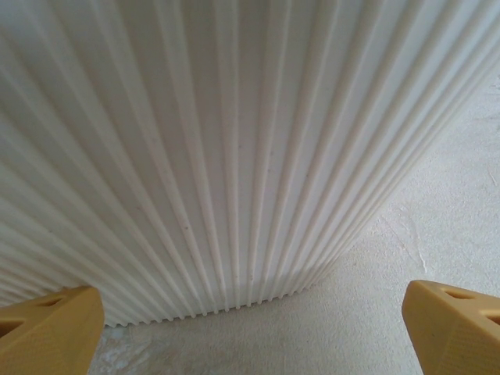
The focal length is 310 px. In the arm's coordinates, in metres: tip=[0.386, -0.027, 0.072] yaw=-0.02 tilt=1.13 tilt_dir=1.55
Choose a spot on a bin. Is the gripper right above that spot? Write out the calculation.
Bin: pixel (235, 156)
Where the gripper would land: (249, 339)
Error right in the image ≈ -0.003 m
Error up in the image ≈ 0.012 m
Image right, in the arm's axes = (cos(yaw), sin(yaw)) = (cos(-0.02), sin(-0.02)) = (1.000, -0.020)
Image up, in the arm's axes = (-sin(yaw), cos(yaw)) = (0.020, 1.000)
Move = error right × image right + error up × image up = -0.003 × (1.000, -0.020) + 0.012 × (0.020, 1.000) = (-0.003, 0.012) m
Target = tip + move = (0.386, -0.027) + (-0.003, 0.012) = (0.383, -0.015) m
Distance to move = √((-0.003)² + 0.012²) = 0.012 m
Lined up (within 0.02 m)? 0.012 < 0.02, so yes
